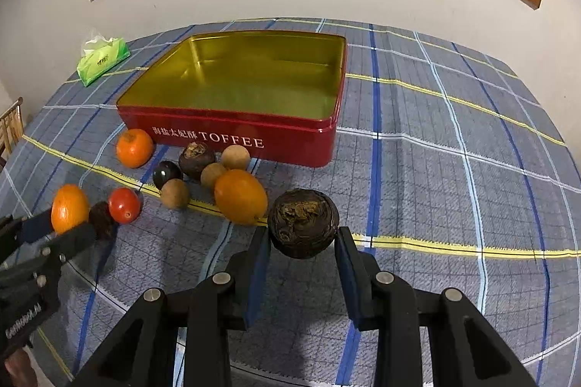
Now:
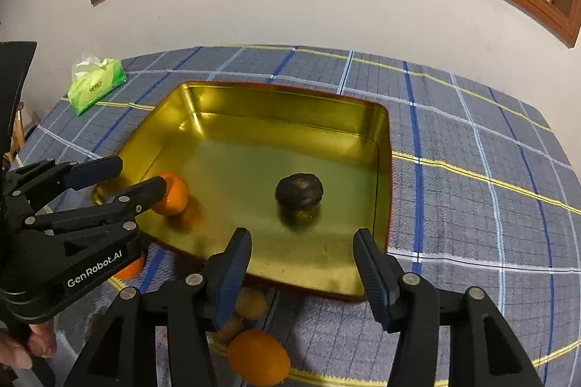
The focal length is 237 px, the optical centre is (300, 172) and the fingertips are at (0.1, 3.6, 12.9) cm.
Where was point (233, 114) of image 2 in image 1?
[229, 59]
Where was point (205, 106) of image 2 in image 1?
[207, 54]
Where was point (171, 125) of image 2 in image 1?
[178, 69]
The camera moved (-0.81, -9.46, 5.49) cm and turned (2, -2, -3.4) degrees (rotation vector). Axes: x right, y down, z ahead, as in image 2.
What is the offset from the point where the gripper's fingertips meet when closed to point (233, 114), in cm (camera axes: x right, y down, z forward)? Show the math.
Match in image 1: (229, 59)
Lens distortion: too large to triangulate
Estimated depth ≈ 27.0 cm
Right of the camera ≈ -8.0 cm
Down from the camera ≈ -7.0 cm
From the fingertips = (right, down, depth) - fingertips = (-8.0, -7.0, 27.0) - (0.1, 3.6, 12.9) = (-8.1, -10.6, 14.1) cm
Between the fingers? no
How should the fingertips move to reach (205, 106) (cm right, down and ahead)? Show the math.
Match in image 1: (207, 54)
Lens distortion: too large to triangulate
Estimated depth ≈ 26.7 cm
Right of the camera ≈ -11.8 cm
Down from the camera ≈ -8.2 cm
From the fingertips = (right, down, depth) - fingertips = (-11.8, -8.2, 26.7) - (0.1, 3.6, 12.9) = (-11.9, -11.8, 13.8) cm
Between the fingers? no
